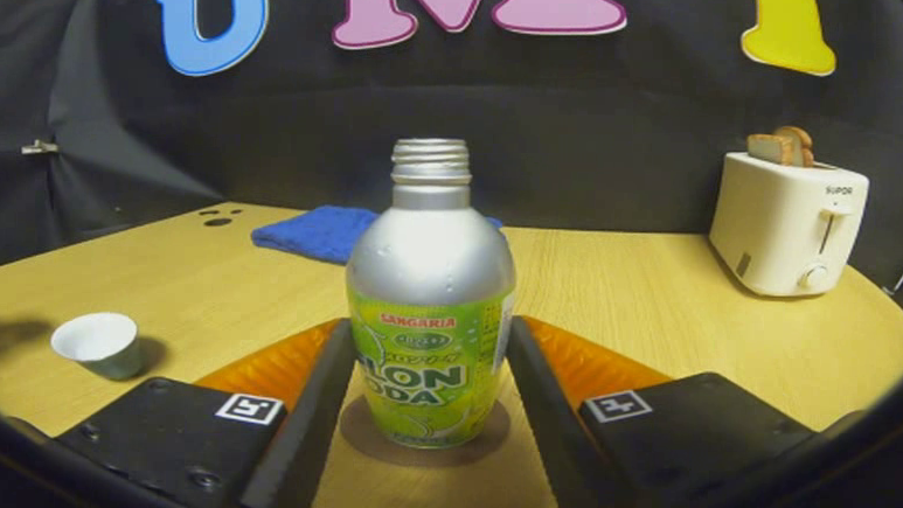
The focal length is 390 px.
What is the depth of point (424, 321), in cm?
11.3
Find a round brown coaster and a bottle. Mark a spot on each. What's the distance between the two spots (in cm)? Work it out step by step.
Round brown coaster: pixel (362, 428), depth ≈ 16.0 cm
Bottle: pixel (430, 272), depth ≈ 11.2 cm
Offset across the image ≈ 10.2 cm
Depth offset = 16.0 − 11.2 = 4.8 cm
Distance = √(offset across the image² + depth offset²) = √(10.2² + 4.8²) = 11.3 cm
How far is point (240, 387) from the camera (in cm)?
9.1
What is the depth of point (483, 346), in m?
0.121
